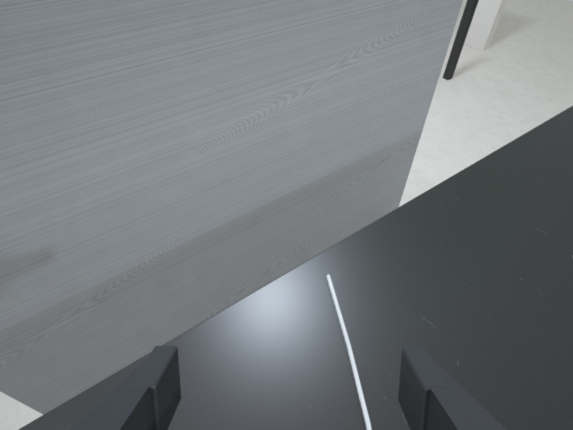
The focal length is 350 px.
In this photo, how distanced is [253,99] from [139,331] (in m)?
0.612

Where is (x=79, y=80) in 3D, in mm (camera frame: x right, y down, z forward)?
(-273, -178, 456)

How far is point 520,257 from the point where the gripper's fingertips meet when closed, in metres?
0.384

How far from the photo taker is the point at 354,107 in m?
0.808

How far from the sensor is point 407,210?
1.417 ft

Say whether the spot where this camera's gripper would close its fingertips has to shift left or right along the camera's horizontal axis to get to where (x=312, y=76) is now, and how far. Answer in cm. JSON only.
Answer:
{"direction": "right", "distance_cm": 5.1}

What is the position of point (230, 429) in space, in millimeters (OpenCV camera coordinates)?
(-44, 167, 270)

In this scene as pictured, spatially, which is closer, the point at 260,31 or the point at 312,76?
the point at 260,31

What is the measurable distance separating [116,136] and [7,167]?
144 millimetres

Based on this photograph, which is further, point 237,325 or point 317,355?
point 237,325

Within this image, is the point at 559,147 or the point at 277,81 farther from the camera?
the point at 277,81

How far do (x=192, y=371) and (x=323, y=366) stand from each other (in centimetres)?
11.4

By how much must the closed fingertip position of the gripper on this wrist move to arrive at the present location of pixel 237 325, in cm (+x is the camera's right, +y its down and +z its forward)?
(-4.7, 6.2, 23.4)

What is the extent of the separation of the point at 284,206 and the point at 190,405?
0.627m

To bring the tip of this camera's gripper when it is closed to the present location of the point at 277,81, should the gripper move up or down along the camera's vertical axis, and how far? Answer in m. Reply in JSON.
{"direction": "up", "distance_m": 0.290}

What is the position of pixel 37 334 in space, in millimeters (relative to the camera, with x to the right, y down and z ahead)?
(-481, 231, 668)

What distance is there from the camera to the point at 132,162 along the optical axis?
1.870 ft

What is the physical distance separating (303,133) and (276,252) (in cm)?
37.1

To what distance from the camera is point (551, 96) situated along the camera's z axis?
2079 millimetres

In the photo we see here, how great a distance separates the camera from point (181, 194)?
668 mm

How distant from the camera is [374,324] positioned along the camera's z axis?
328 millimetres

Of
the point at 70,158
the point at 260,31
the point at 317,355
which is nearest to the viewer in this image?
the point at 317,355

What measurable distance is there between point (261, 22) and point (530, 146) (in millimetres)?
457

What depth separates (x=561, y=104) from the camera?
2.012m

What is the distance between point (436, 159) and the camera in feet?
5.473

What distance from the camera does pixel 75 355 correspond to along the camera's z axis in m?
0.764

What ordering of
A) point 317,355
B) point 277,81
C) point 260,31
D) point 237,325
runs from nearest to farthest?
point 317,355
point 237,325
point 260,31
point 277,81
